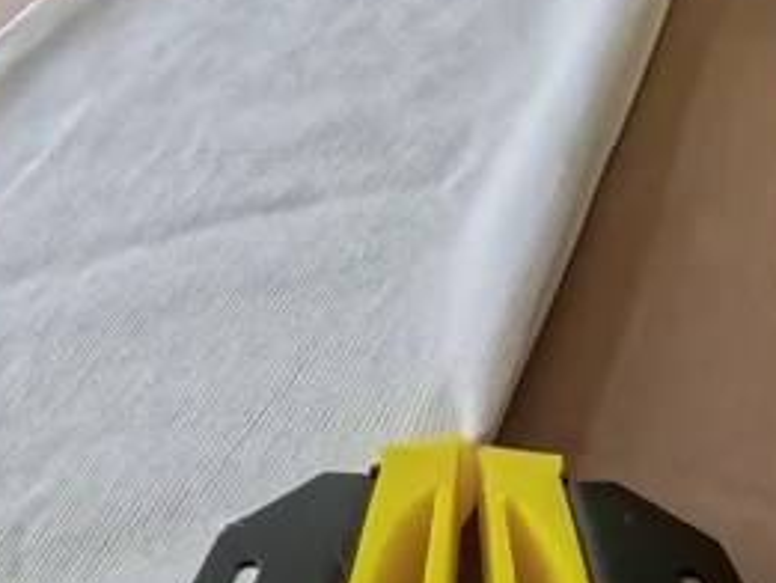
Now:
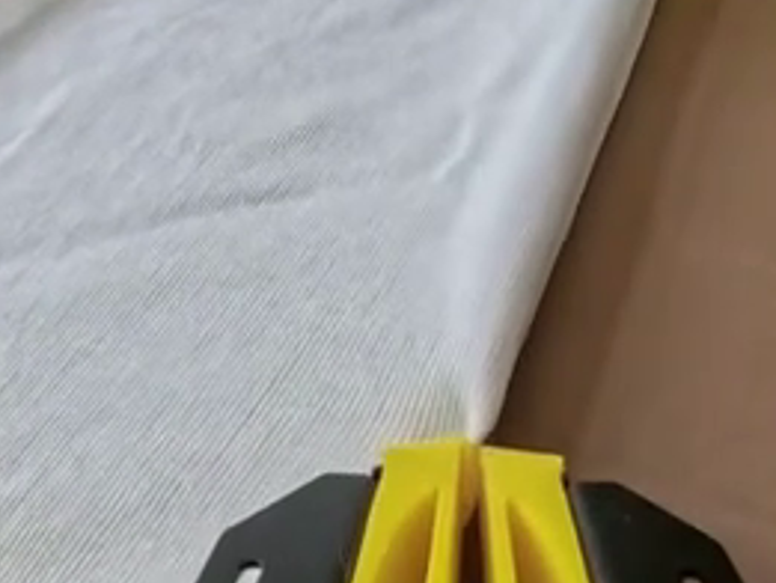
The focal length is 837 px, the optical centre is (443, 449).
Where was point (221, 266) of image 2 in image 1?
[236, 273]
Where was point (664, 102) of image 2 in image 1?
[679, 91]
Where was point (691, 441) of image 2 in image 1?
[702, 435]
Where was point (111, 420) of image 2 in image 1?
[130, 427]
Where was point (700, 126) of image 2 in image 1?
[716, 113]
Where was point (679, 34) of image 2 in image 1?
[695, 20]
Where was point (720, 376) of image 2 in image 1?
[734, 367]
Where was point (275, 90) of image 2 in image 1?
[289, 97]
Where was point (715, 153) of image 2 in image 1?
[731, 140]
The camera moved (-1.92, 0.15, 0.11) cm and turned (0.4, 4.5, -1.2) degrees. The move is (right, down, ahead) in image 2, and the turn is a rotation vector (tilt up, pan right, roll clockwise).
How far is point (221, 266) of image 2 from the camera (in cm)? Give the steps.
Match in image 1: (236, 273)
Lens distortion: small
With the camera's turn undone = (236, 273) rotated by (-0.4, -4.5, 1.2) degrees = (169, 270)
Parallax in x = 169 - 221 = -52 px
Pixels from centre = 169 - 443 = -274 px
Depth = (focal length · move right - pixels from centre · move ahead) / parallax = (837 · (-1.92) - (-274) · 0.11) / (-52) = (-1607.04 - (-30.14)) / (-52) = -1576.9 / (-52) = 30.3 cm
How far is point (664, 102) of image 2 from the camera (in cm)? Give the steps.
Match in image 1: (679, 91)
Lens distortion: too large to triangulate
Depth ≈ 36.8 cm
